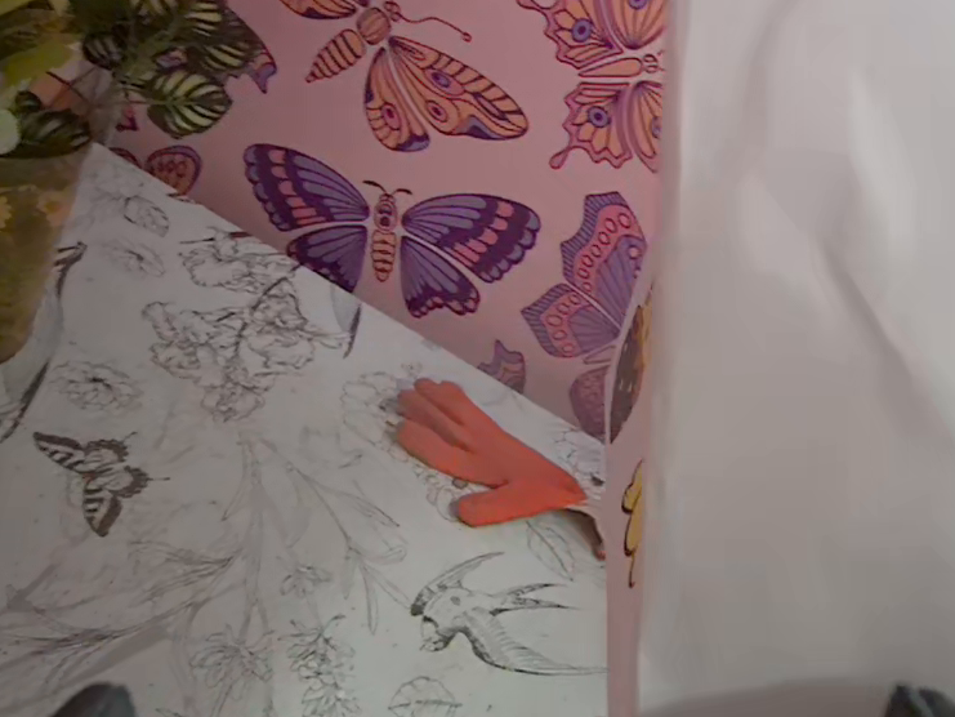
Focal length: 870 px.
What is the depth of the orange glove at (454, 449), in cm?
72.3
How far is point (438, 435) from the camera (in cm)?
73.9
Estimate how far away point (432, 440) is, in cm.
72.9
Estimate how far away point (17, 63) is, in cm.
52.5
